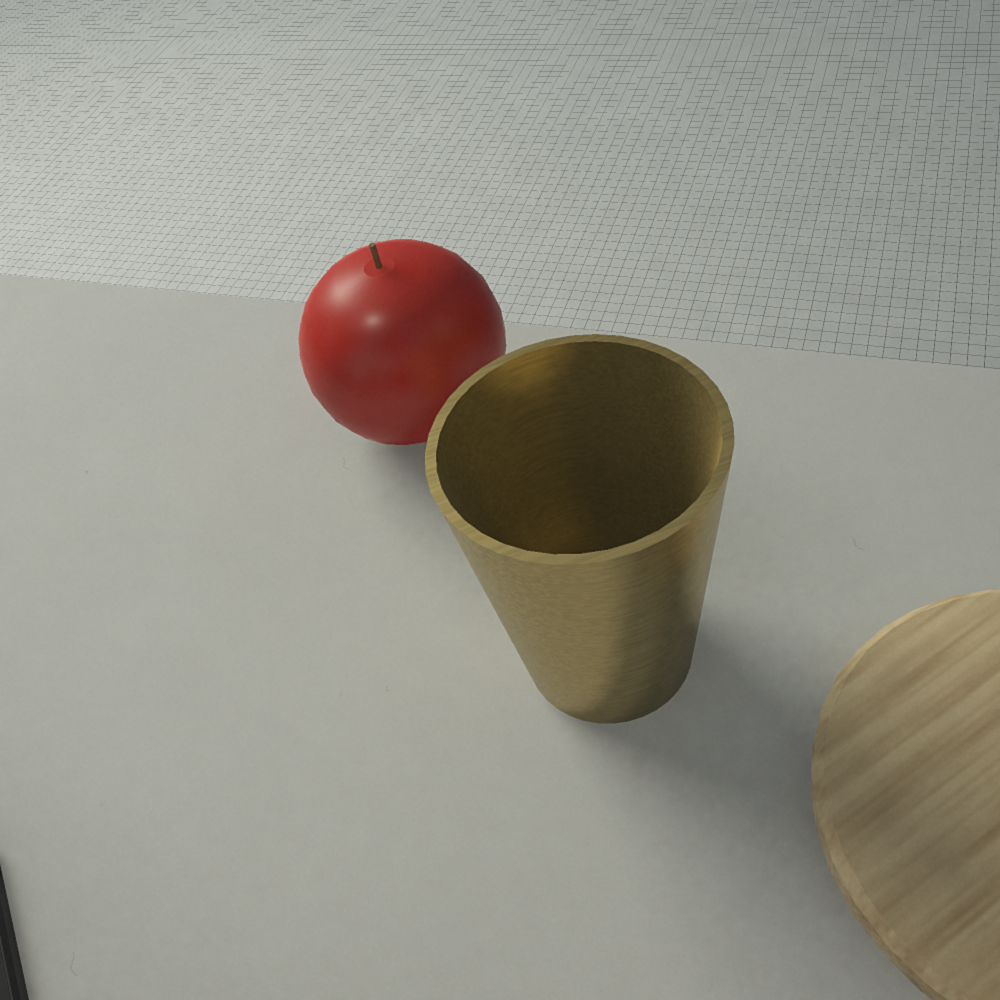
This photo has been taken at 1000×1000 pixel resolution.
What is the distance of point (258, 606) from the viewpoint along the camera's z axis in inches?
14.89

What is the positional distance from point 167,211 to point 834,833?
2.197 metres

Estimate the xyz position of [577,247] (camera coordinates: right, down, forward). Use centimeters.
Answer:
(14.5, -47.2, 185.9)

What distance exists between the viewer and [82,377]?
486mm

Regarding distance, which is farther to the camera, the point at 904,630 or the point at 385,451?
the point at 385,451

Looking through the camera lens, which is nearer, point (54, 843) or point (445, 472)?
point (445, 472)

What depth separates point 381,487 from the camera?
1.335ft

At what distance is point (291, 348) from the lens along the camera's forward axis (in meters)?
0.473

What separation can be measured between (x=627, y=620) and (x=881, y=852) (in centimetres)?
9.6

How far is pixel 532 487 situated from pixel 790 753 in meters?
0.115

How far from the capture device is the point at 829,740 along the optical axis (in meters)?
0.294

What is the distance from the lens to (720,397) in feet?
0.858

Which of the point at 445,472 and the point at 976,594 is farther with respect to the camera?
the point at 976,594

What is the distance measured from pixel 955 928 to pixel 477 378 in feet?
0.631

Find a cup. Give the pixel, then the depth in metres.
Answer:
(582, 487), 0.324 metres

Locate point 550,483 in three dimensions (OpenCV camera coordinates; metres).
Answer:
(0.016, -0.005, 0.319)

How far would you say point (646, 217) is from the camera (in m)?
1.882

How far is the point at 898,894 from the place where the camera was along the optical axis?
0.264 meters
